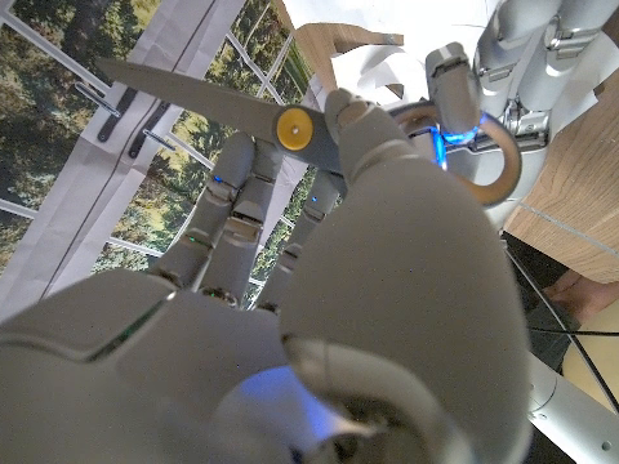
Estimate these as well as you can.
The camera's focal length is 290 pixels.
### is the point at 293,141 behind the point at 583,178 depth-wise
[A] Yes
[B] No
[B] No

### Tell me how far into the scene the paper located at 384,61 sits, measured from the camera.
[A] 45.9 cm
[B] 90.4 cm
[A] 45.9 cm

### Looking at this photo, what's the depth of the point at 26,196?
[A] 39.7 cm
[B] 23.4 cm
[C] 13.8 cm
[D] 8.1 cm
[A] 39.7 cm

### The point at 261,197 is how far from the camera?
[A] 12.8 cm
[B] 8.8 cm
[A] 12.8 cm

### Depth to the point at 488,103, please.
[A] 31.1 cm
[B] 16.7 cm
[B] 16.7 cm

### please estimate depth for the point at 307,79
[A] 26.9 cm
[B] 43.3 cm
[C] 112.3 cm
[D] 69.8 cm
[D] 69.8 cm

### Find out if the point at 356,61 is farther than 100 cm from the camera
[A] Yes
[B] No
[B] No

